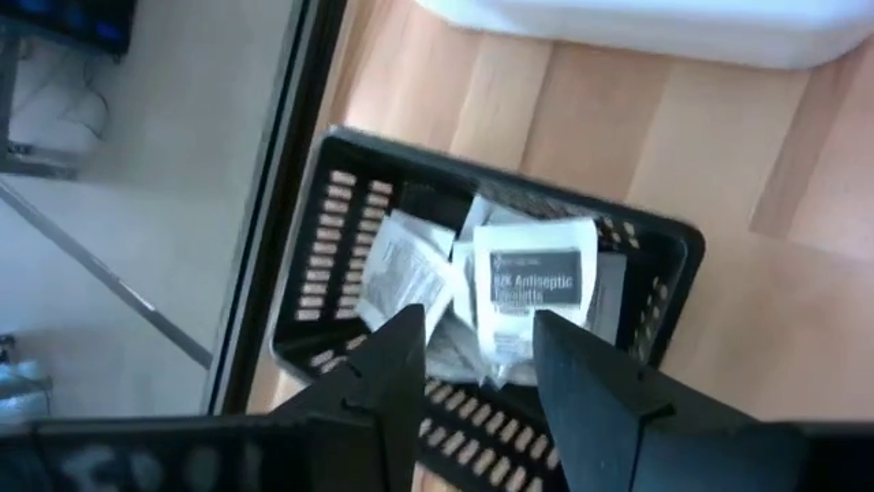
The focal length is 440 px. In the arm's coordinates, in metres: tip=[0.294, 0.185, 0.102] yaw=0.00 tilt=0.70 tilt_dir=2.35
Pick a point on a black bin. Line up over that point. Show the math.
Black bin: at (372, 175)
Where the gripper would land: (577, 317)
Error right in the image ≈ -0.087 m
Error up in the image ≈ 0.068 m
Image right, in the arm's axes = (cos(yaw), sin(yaw)) = (cos(0.00), sin(0.00)) = (1.000, 0.000)
Image up, in the arm's axes = (-sin(yaw), cos(yaw)) = (0.000, 1.000)
Move = error right · image right + error up · image up = -0.087 · (1.000, 0.000) + 0.068 · (0.000, 1.000) = (-0.087, 0.068) m
Goal = tip + move = (0.294, 0.185) + (-0.087, 0.068) = (0.207, 0.253) m
Distance to move = √((-0.087)² + 0.068²) = 0.110 m
Lined up before the move (within 0.02 m)? 0.110 ≥ 0.02, so no
